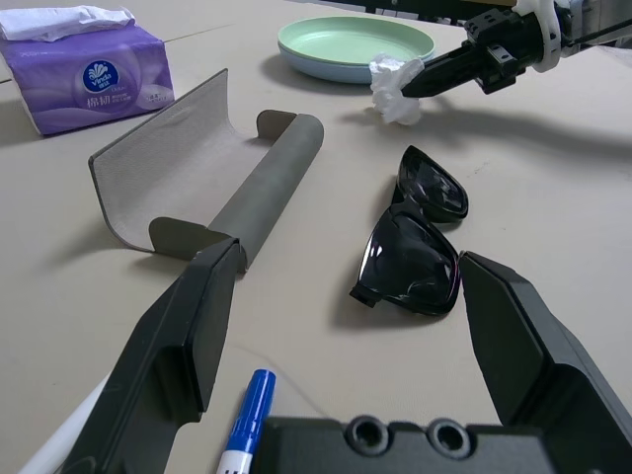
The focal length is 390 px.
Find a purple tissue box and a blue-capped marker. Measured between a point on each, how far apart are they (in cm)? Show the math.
Purple tissue box: at (84, 79), depth ≈ 32.0 cm
Blue-capped marker: at (244, 436), depth ≈ 14.2 cm
Gap in the image plane ≈ 26.4 cm
Depth gap = 32.0 − 14.2 = 17.8 cm
Total distance = √(gap in the image plane² + depth gap²) = √(26.4² + 17.8²) = 31.8 cm
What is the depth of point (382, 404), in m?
0.17
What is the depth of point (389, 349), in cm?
18.9
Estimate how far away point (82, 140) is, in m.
0.33
